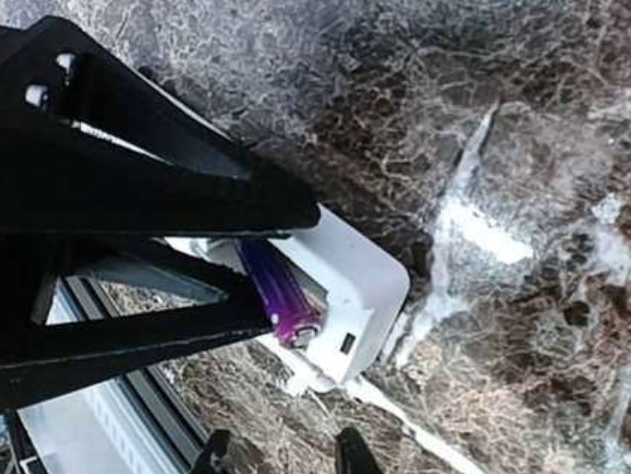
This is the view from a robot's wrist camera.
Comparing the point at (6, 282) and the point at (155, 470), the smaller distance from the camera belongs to the point at (6, 282).
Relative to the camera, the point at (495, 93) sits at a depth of 98 millimeters.
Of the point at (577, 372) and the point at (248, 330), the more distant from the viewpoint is the point at (248, 330).
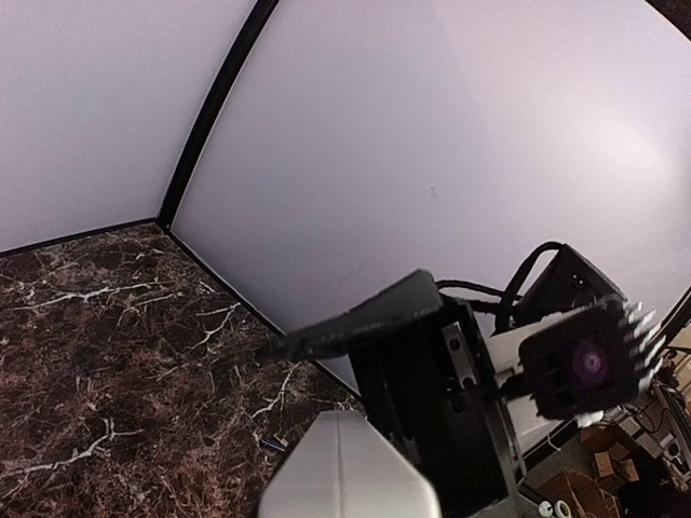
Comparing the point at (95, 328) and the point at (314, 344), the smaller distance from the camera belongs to the point at (314, 344).
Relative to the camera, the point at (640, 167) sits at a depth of 467 millimeters.
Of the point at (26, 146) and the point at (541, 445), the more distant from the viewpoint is the point at (541, 445).
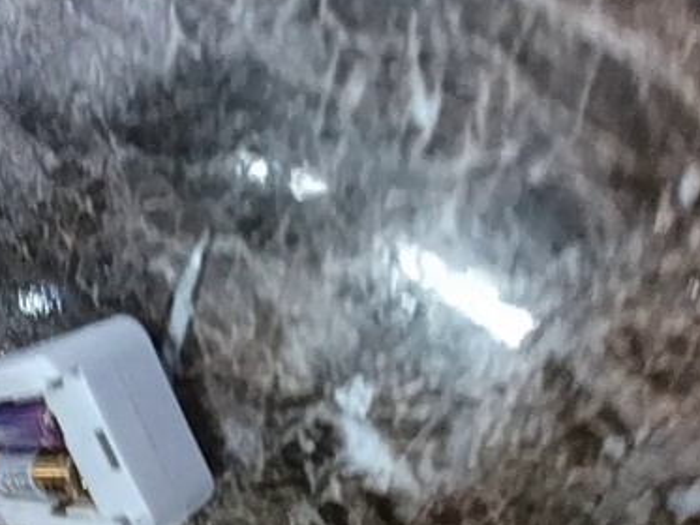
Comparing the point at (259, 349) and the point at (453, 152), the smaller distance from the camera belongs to the point at (453, 152).
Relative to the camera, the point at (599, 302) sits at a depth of 65 millimeters.
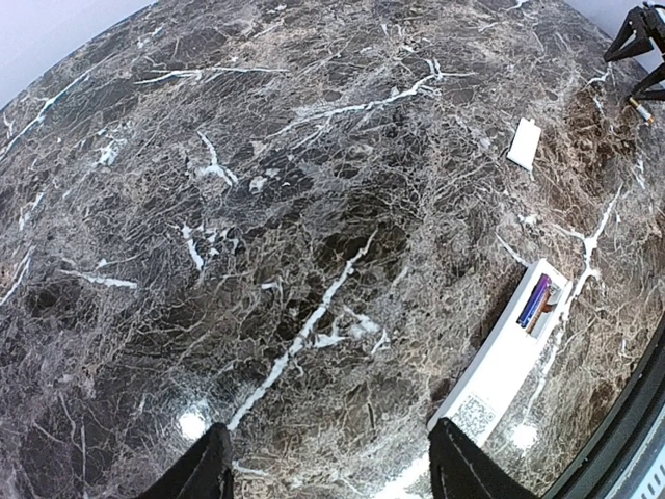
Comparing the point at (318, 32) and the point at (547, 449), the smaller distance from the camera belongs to the point at (547, 449).
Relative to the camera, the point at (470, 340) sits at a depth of 231 millimeters.
